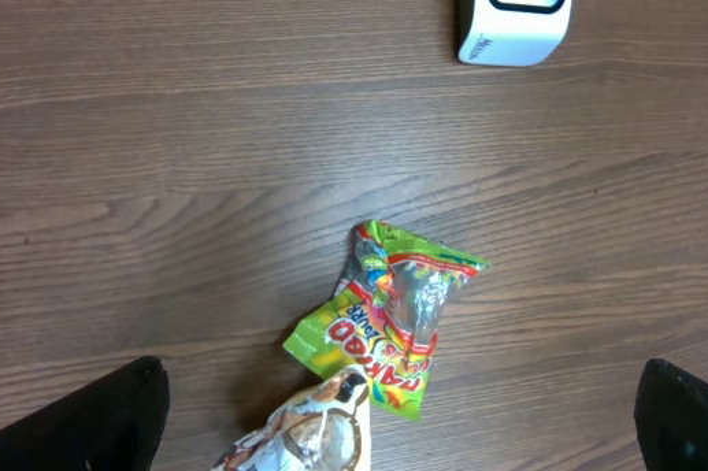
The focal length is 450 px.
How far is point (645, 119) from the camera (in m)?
0.474
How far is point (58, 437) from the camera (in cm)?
6.5
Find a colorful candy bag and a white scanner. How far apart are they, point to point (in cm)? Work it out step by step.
Colorful candy bag: pixel (371, 329), depth ≈ 36.7 cm
White scanner: pixel (514, 13), depth ≈ 37.3 cm
Gap across the image ≈ 29.1 cm
Depth gap = 37.3 - 36.7 = 0.6 cm
Total distance = sqrt(gap across the image^2 + depth gap^2) = sqrt(29.1^2 + 0.6^2) = 29.1 cm
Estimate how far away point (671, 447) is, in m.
0.076
